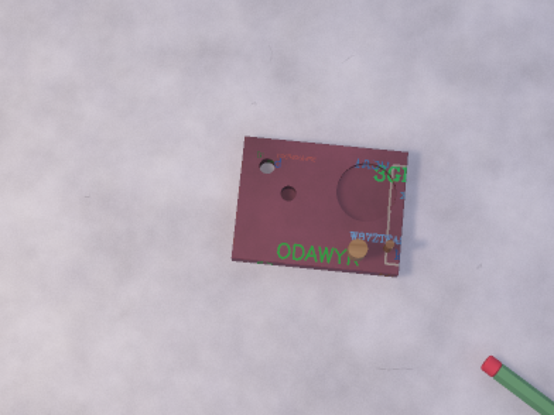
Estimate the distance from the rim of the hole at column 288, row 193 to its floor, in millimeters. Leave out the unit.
9

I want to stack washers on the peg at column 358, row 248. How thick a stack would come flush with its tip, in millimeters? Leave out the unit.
15

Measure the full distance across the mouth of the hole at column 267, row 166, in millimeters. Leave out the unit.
10

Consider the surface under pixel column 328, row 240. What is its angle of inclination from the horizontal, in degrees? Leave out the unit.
0

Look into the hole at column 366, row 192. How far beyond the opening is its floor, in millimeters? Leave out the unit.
5

